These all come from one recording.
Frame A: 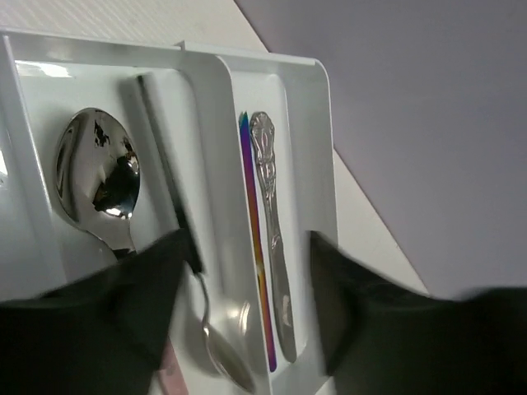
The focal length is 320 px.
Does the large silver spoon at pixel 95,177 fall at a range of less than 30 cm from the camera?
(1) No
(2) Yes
2
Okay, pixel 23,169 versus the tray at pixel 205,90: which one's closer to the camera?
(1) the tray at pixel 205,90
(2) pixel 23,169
2
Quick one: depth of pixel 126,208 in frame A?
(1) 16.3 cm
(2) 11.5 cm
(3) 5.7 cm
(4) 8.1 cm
1
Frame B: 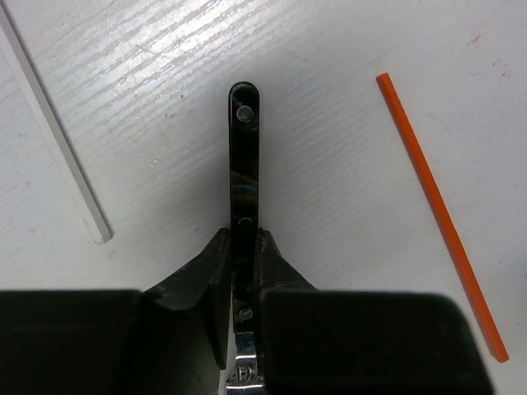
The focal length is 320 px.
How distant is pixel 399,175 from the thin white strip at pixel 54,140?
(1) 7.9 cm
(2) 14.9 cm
2
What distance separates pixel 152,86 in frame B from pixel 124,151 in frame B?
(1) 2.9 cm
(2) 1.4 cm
1
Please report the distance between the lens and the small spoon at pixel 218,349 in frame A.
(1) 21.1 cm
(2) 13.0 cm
1
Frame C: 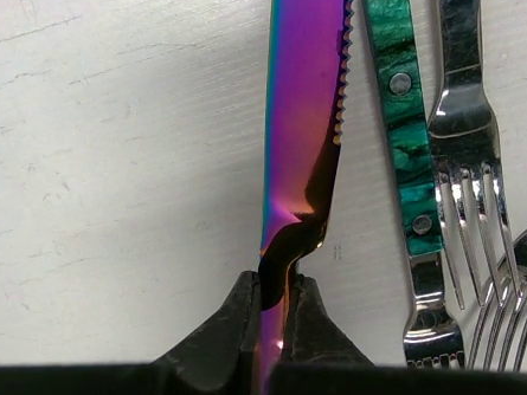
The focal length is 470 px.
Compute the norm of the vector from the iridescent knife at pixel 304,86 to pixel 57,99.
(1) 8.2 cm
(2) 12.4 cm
1
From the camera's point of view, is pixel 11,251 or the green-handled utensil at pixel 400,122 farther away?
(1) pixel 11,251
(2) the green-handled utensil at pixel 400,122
1
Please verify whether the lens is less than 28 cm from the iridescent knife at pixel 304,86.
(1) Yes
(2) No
1
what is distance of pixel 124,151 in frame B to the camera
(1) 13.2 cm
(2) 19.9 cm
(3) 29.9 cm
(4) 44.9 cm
1
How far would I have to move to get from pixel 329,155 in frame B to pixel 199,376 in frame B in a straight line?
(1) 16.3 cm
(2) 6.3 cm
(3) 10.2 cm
3
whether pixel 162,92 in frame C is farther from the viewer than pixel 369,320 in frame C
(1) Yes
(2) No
2
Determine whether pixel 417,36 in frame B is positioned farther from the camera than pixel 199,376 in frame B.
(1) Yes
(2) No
1
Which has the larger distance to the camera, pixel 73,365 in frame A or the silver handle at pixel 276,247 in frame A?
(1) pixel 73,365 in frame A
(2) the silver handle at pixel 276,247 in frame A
2
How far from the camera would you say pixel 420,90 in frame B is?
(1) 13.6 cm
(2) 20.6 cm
1
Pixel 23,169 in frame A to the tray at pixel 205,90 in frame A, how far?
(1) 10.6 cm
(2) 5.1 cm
1
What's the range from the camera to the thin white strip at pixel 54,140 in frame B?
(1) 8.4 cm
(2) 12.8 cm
2
